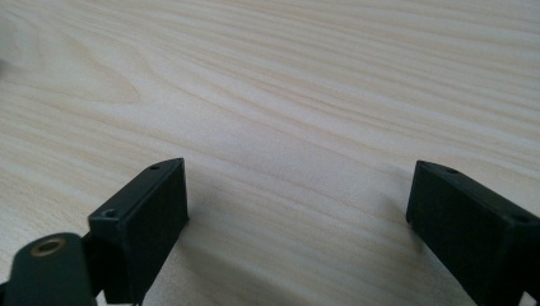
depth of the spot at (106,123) Close to 13 centimetres.
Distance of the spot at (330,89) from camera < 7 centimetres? No.
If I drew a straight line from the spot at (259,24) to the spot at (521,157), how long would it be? roughly 14 centimetres
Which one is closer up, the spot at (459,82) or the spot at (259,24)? The spot at (459,82), by the look of it.
